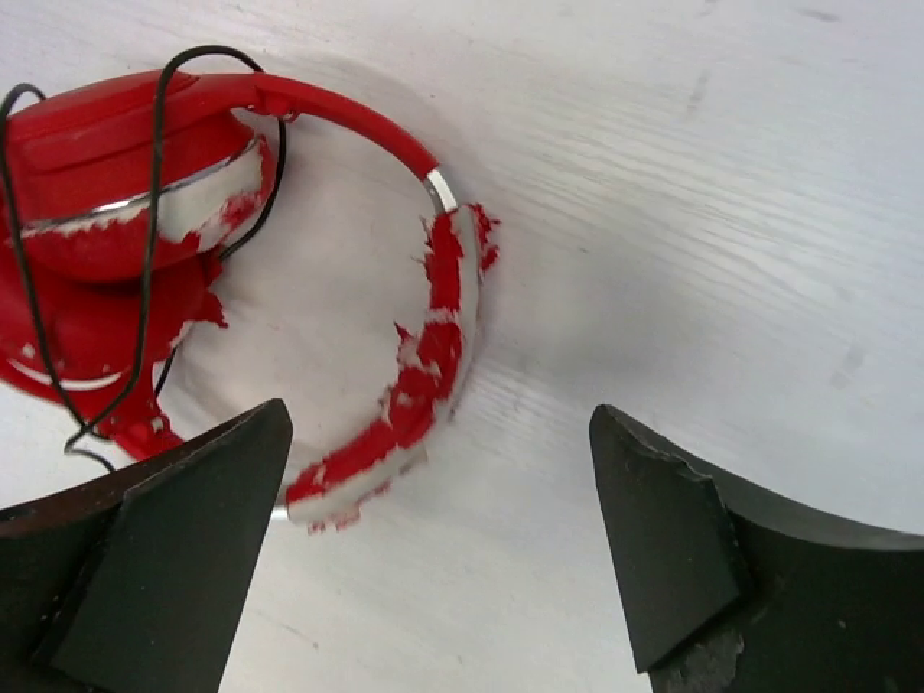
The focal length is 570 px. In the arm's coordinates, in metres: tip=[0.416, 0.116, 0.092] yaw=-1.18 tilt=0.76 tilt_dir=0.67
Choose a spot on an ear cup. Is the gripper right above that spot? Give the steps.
Ear cup: pixel (81, 184)
Spot straight below the gripper: (497, 367)
Gap right in the image ≈ -0.107 m
Gap up in the image ≈ 0.063 m
Image right, in the arm's axes = (cos(yaw), sin(yaw)) = (cos(-1.18), sin(-1.18)) = (0.381, -0.925)
Image up, in the arm's axes = (-sin(yaw), cos(yaw)) = (0.925, 0.381)
Move = gap right · image right + gap up · image up = -0.107 · (0.381, -0.925) + 0.063 · (0.925, 0.381) = (0.018, 0.123) m
New position = tip + move = (0.416, 0.116) + (0.018, 0.123) = (0.434, 0.239) m
Length of the move = √(0.018² + 0.123²) = 0.124 m
Lined up (within 0.02 m)? 0.124 ≥ 0.02, so no
